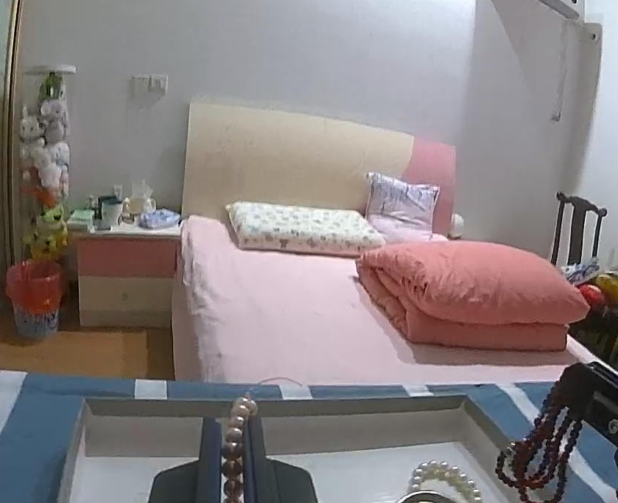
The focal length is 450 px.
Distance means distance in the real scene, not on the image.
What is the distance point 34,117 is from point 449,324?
6.003 feet

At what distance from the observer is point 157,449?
283 millimetres

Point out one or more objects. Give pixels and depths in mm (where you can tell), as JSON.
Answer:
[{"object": "white pearl bracelet", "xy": [450, 495]}, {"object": "white tray", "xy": [359, 458], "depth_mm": 322}, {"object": "pink bed", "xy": [306, 311], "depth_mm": 1357}]

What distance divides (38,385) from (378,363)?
92.7 centimetres

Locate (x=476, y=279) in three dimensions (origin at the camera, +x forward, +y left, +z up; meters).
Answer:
(1.291, -0.505, -0.068)

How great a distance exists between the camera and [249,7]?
79.52 inches

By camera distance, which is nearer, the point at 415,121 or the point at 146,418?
the point at 146,418

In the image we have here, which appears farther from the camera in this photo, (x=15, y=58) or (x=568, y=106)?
(x=568, y=106)

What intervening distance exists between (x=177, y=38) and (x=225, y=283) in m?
1.297

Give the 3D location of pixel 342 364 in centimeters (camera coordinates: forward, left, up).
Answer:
(110.0, -8.6, -27.7)

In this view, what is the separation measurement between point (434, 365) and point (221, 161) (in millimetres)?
1414

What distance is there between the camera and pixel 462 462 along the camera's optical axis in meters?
0.334

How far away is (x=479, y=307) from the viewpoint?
1251 mm

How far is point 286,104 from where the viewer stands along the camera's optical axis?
7.241 ft

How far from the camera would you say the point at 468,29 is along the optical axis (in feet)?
7.831

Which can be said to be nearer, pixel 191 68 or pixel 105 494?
pixel 105 494

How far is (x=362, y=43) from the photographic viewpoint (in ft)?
7.339

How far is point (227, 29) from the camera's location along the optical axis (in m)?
2.022
